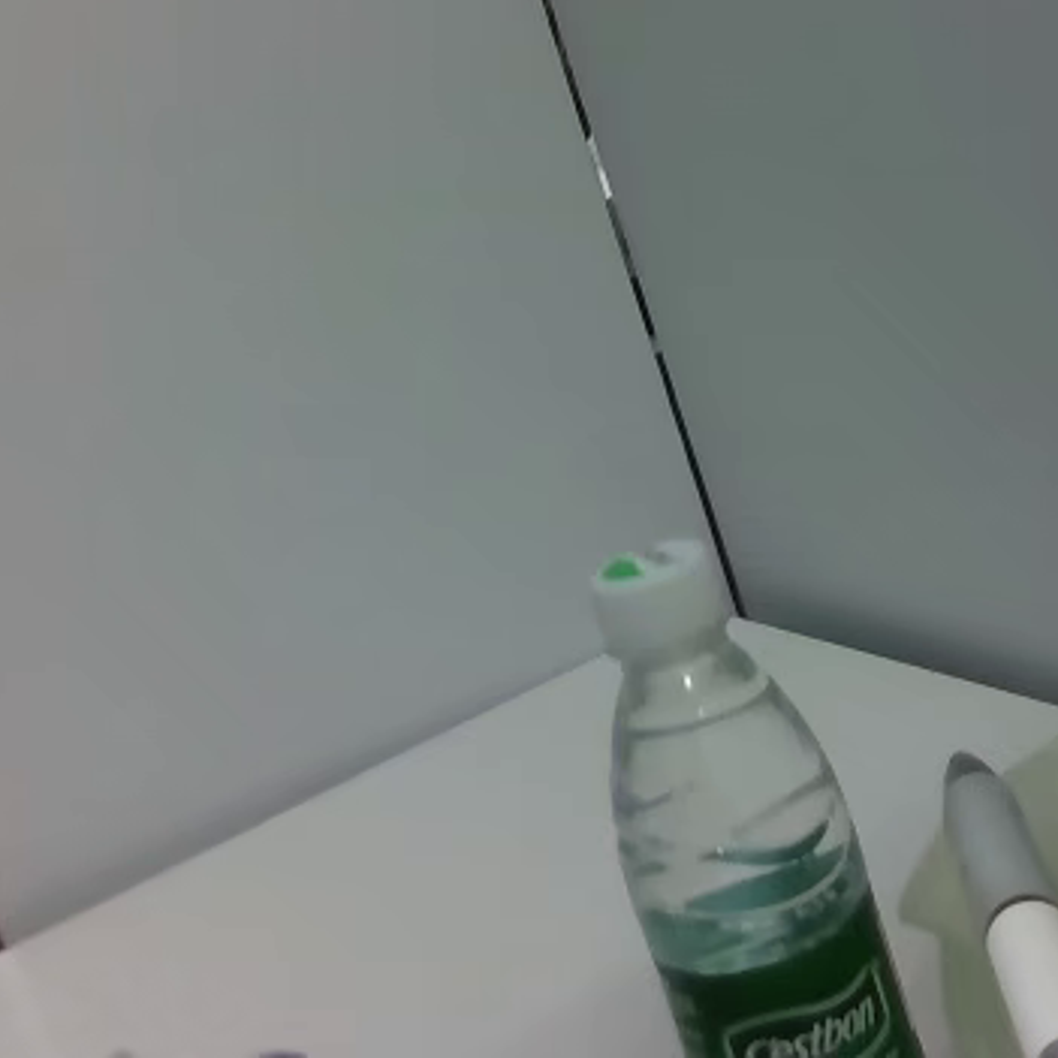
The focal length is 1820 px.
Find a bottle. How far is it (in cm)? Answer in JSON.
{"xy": [724, 878], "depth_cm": 44.0}
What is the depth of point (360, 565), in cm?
88.5
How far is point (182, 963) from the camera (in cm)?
74.3
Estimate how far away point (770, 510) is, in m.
0.905
